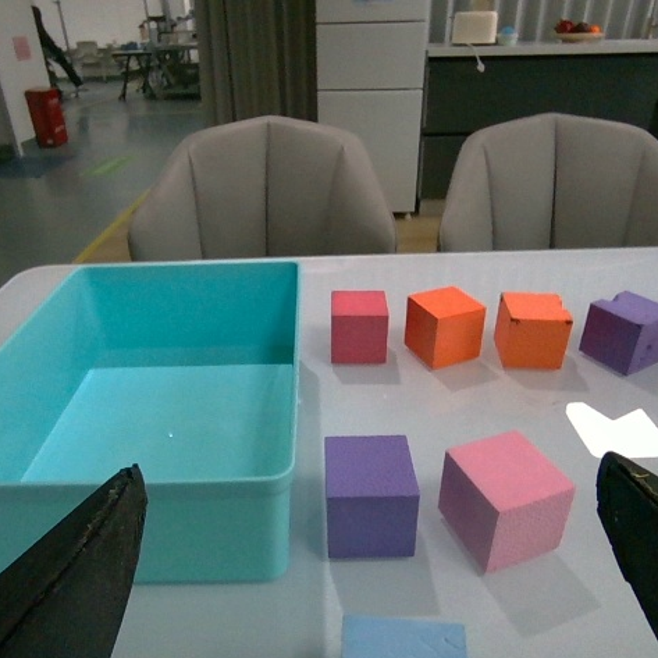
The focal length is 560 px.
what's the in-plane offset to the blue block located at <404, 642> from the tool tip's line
0.039 meters right, 0.190 meters down
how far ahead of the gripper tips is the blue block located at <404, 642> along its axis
0.081 meters
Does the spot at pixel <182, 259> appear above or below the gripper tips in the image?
above
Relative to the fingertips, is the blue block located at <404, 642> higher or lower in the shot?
lower
